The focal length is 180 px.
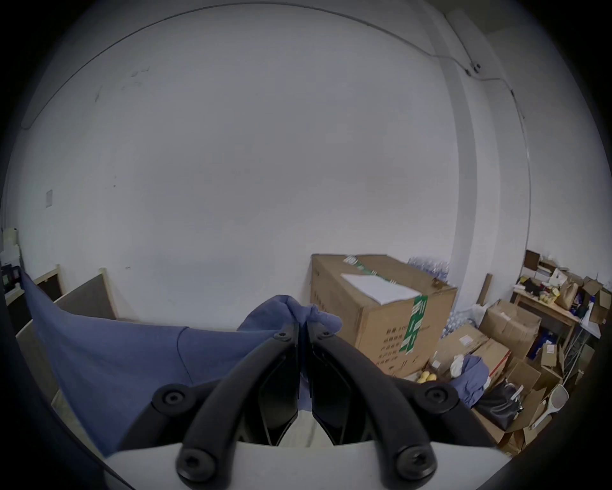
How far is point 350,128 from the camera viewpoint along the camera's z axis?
3.159ft

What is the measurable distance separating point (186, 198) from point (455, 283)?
2379mm

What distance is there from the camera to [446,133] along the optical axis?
116.4 centimetres

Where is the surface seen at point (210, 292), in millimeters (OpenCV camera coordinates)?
(-581, 286, 980)

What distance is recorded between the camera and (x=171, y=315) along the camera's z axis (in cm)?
93.9

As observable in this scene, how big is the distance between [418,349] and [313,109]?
140.4cm

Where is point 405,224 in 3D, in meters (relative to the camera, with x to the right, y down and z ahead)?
(0.730, -0.157, 1.197)

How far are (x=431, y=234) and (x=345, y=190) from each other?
89.4cm

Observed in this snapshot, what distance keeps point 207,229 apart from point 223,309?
0.508 m

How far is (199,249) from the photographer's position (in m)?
0.919

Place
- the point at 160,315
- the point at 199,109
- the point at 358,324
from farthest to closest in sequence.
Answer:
1. the point at 160,315
2. the point at 199,109
3. the point at 358,324

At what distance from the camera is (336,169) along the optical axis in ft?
3.290

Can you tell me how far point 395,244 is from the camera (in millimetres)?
1208

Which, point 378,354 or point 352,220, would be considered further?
point 352,220

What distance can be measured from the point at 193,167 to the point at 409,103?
5.364 feet

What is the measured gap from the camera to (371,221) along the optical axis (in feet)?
3.687

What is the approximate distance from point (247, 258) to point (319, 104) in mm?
1028

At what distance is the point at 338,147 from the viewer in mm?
977

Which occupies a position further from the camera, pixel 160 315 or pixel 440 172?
pixel 440 172

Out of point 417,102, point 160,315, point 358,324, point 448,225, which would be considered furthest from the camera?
point 448,225

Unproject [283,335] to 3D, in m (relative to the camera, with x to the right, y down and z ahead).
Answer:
(-0.012, 0.048, 0.088)

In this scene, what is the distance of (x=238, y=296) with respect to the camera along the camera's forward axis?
1.027 meters

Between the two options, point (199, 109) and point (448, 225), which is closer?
point (199, 109)
